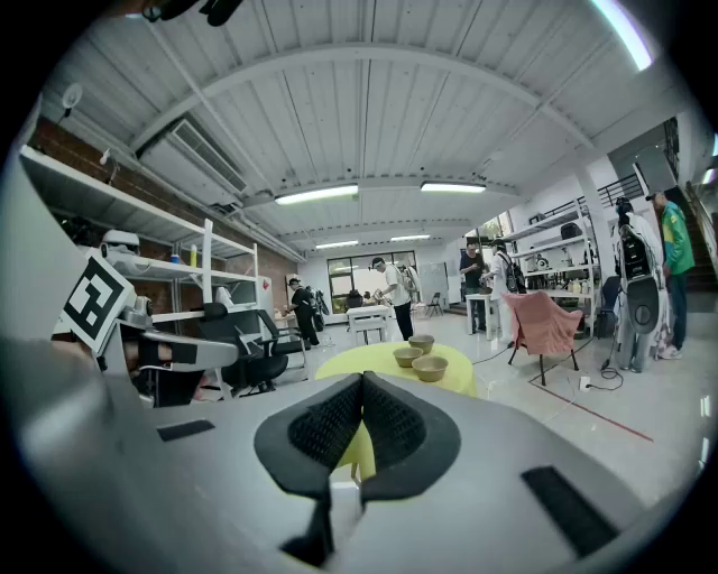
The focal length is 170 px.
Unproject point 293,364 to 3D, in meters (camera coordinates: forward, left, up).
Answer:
(2.696, 1.235, -1.353)

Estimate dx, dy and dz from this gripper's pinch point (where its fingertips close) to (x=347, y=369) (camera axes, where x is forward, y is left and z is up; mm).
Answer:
(570, 64, -294)

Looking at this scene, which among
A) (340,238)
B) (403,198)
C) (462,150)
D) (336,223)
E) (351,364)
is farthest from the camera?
(340,238)

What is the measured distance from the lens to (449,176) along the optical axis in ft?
8.78

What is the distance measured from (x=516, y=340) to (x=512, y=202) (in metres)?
4.20

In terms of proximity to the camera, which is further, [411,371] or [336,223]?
[336,223]

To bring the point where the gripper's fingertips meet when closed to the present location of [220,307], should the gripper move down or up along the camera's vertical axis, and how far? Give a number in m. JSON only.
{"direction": "down", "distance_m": 0.163}

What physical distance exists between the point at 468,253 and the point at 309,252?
188.33 inches

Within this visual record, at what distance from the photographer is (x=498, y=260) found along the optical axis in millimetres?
2247

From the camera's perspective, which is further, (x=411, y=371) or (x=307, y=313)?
(x=307, y=313)

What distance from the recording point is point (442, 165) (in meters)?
2.37

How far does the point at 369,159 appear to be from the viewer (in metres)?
2.22

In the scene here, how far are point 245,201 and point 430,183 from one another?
3241mm

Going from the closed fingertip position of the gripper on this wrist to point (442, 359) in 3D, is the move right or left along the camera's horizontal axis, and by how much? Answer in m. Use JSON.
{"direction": "right", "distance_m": 0.277}

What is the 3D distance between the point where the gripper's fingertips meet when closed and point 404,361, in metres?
0.56

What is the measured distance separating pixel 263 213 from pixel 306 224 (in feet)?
3.91

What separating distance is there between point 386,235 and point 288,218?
3097mm

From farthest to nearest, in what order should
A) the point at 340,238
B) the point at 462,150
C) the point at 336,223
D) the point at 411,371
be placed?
the point at 340,238 → the point at 336,223 → the point at 462,150 → the point at 411,371

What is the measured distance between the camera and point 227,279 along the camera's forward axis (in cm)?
207.5

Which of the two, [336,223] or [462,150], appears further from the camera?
[336,223]

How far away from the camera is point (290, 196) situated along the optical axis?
2.23 m

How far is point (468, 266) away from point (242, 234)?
479.0 centimetres

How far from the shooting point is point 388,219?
14.674 ft

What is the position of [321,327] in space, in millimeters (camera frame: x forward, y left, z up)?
(5465, 1416, -1342)

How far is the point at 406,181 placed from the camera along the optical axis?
2.67 metres

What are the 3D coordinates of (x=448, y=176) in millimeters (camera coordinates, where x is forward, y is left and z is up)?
(2687, -1588, 2102)

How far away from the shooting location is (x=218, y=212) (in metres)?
2.22
